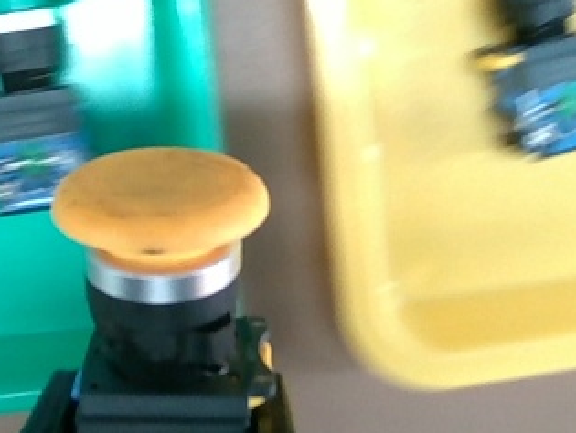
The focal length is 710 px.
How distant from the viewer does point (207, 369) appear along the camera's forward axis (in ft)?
0.454

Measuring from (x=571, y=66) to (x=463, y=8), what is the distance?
44 millimetres

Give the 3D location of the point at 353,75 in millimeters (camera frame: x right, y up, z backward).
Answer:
(24, 52, -263)

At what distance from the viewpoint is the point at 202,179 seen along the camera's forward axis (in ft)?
0.452

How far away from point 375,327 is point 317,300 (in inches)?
0.96

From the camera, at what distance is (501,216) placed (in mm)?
290

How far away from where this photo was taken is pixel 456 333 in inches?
11.09

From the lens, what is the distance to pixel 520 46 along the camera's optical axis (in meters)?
0.257

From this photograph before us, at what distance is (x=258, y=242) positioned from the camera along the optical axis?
27.2cm

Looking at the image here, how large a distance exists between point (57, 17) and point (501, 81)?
0.532ft

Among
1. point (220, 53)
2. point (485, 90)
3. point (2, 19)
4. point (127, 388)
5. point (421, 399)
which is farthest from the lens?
point (421, 399)

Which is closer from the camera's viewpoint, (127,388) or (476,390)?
(127,388)

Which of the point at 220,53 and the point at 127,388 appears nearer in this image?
the point at 127,388

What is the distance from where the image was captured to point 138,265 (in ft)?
0.416

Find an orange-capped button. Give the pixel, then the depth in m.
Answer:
(160,274), 0.126 m

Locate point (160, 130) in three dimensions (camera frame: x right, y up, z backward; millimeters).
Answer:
(-47, 31, -255)

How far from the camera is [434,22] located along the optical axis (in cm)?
26.8

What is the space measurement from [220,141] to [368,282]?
0.079 m
